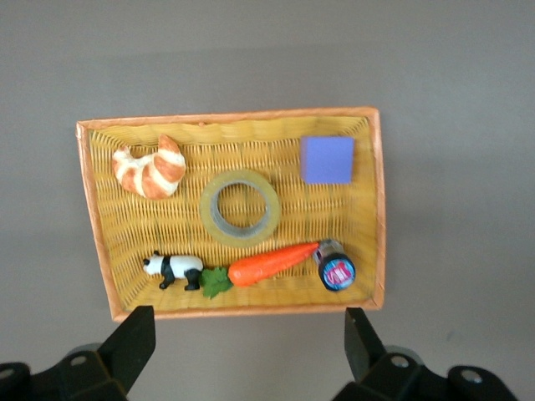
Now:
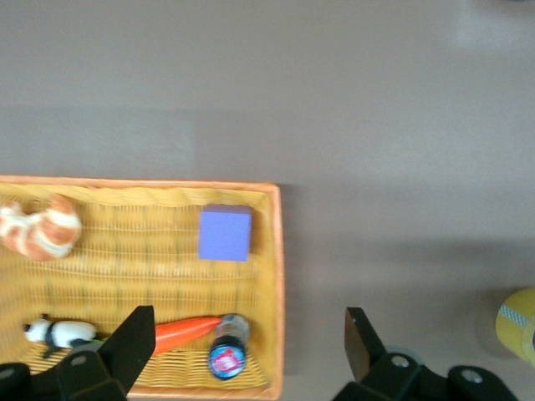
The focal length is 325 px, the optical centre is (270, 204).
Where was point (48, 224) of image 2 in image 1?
[161, 162]
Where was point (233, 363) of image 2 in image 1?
[346, 275]
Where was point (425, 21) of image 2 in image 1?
out of view
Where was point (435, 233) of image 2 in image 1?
[513, 151]
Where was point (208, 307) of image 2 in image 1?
[304, 235]
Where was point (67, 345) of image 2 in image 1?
[182, 275]
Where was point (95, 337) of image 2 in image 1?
[204, 268]
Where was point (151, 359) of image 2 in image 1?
[256, 285]
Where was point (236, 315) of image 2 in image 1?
[331, 239]
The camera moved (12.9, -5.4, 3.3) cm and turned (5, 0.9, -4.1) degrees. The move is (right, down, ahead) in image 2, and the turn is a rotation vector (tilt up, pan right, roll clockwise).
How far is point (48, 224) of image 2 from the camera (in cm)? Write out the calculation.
In image 1: (161, 162)
Lens distortion: small
With the camera's turn undone = (161, 162) rotated by (-5, -0.9, 4.1) degrees = (159, 183)
Parallax in x = 159 − 48 = 111 px
Pixels from centre = 159 − 270 = -111 px
Depth = (focal length × move right − pixels from centre × move ahead) ÷ parallax = (325 × 12.9 − (-111) × 3.3) ÷ 111 = (4192.5 − (-366.3)) ÷ 111 = 4558.8 ÷ 111 = 41.1 cm
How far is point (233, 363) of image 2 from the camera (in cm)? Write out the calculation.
In image 1: (346, 275)
Lens distortion: small
With the camera's turn undone = (346, 275) rotated by (-5, -0.9, 4.1) degrees = (336, 310)
Parallax in x = 336 − 233 = 103 px
Pixels from centre = 336 − 270 = 66 px
Depth = (focal length × move right − pixels from centre × move ahead) ÷ parallax = (325 × 12.9 − 66 × 3.3) ÷ 103 = (4192.5 − 217.8) ÷ 103 = 3974.7 ÷ 103 = 38.6 cm
